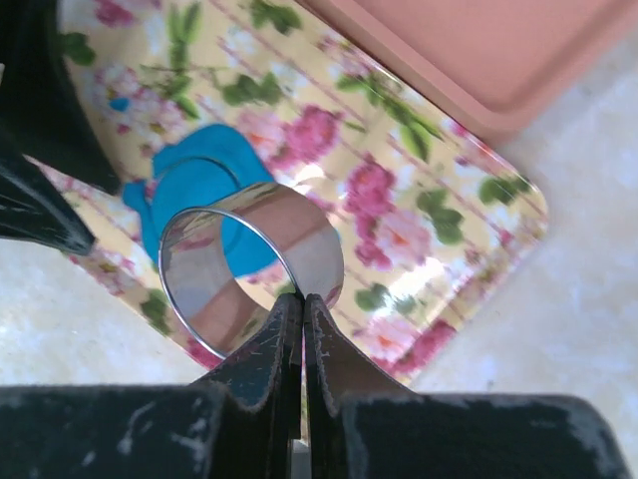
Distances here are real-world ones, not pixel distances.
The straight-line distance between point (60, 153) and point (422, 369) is 25 centimetres.
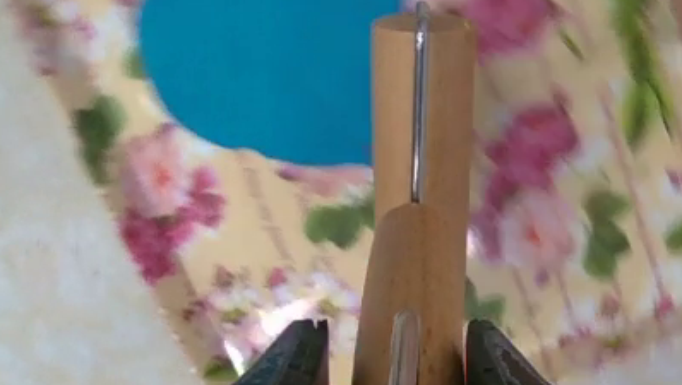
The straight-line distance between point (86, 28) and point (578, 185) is 19 centimetres.
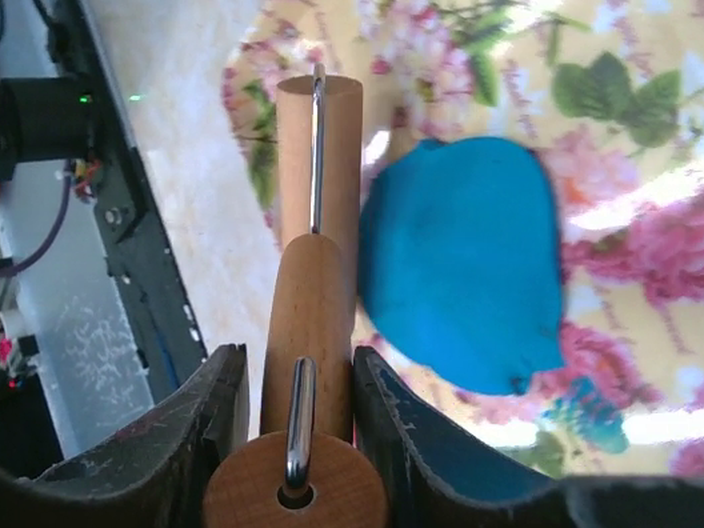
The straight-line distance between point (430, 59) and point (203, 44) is 17 centimetres.
